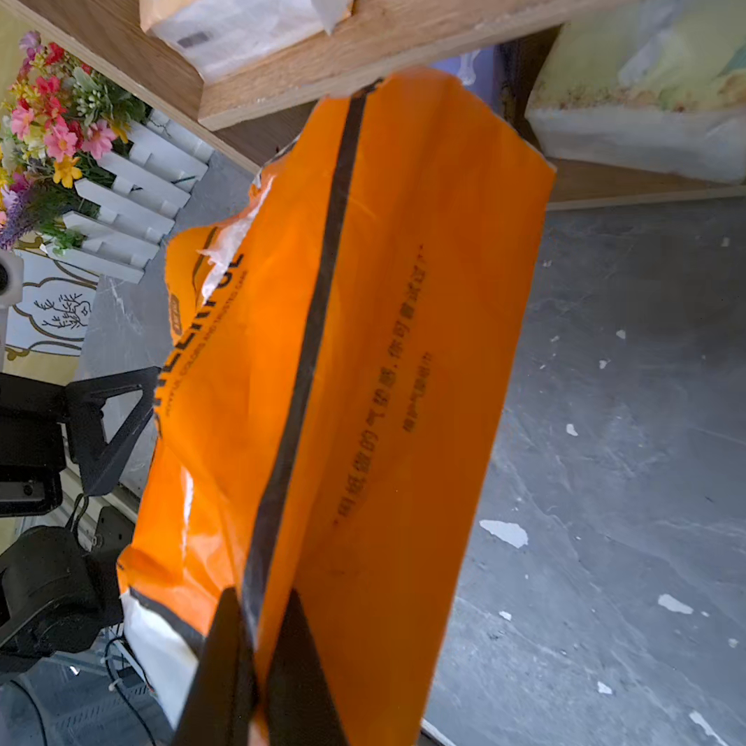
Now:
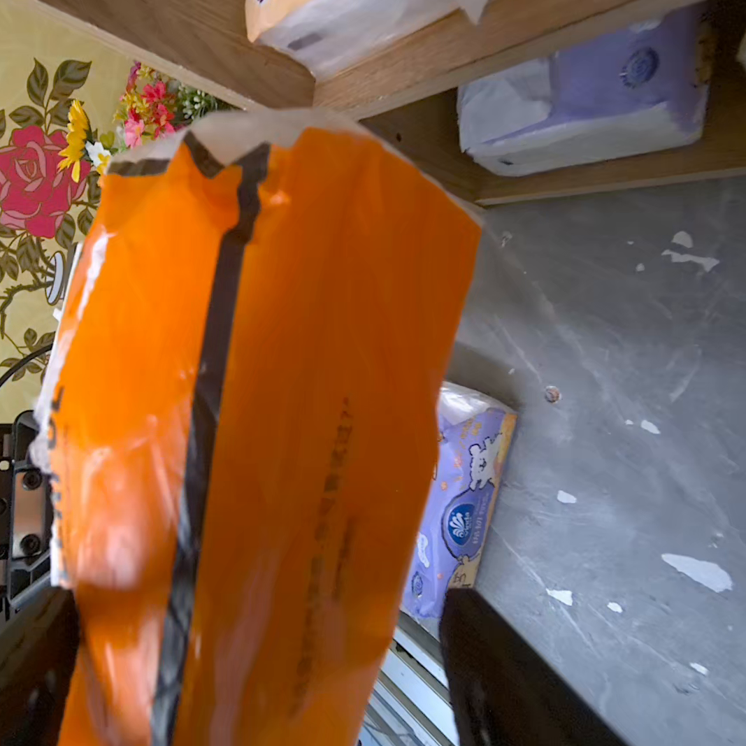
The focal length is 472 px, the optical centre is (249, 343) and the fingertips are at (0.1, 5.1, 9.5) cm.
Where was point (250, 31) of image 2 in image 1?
[143, 21]
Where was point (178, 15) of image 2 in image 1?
out of view
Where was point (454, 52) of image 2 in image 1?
[317, 66]
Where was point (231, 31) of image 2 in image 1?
[125, 19]
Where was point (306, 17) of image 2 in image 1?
[194, 14]
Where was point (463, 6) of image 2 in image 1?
[325, 29]
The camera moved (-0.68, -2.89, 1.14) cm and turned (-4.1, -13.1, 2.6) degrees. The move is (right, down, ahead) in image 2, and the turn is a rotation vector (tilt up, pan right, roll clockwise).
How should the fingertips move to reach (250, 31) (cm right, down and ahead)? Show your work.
In image 1: (143, 21)
Lens distortion: small, but non-square pixels can throw off triangulation
Estimated depth ≈ 20.6 cm
Right of the camera ≈ 0.0 cm
Down from the camera ≈ -12.8 cm
From the fingertips = (right, down, depth) - fingertips = (0.0, -12.8, 20.6) - (0.1, 5.1, 9.5) = (-0.1, -17.9, 11.1) cm
Between the fingers? no
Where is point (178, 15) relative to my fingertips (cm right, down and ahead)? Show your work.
In image 1: out of view, so can't triangulate
Estimated depth ≈ 19.6 cm
Right of the camera ≈ -3.0 cm
Down from the camera ≈ -12.8 cm
From the fingertips = (right, down, depth) - fingertips = (-3.0, -12.8, 19.6) - (0.1, 5.1, 9.5) = (-3.1, -17.9, 10.1) cm
Between the fingers? no
